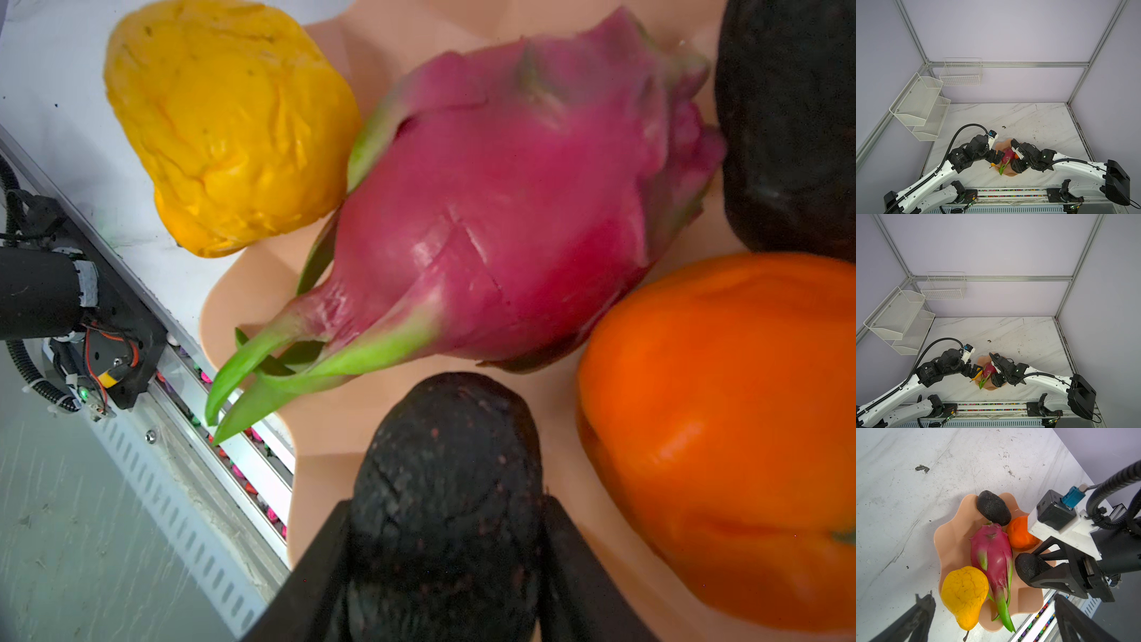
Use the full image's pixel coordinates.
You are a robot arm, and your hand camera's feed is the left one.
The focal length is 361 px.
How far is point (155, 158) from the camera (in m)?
0.093
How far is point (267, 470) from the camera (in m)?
0.232
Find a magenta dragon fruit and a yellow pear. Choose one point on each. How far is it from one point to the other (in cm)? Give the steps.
Magenta dragon fruit: pixel (508, 222), depth ≈ 8.0 cm
Yellow pear: pixel (231, 122), depth ≈ 8.7 cm
Gap in the image plane ≈ 7.0 cm
Depth gap = 8.7 - 8.0 = 0.7 cm
Straight-line distance = √(gap in the image plane² + depth gap²) = √(7.0² + 0.7²) = 7.0 cm
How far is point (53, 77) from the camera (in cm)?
31.4
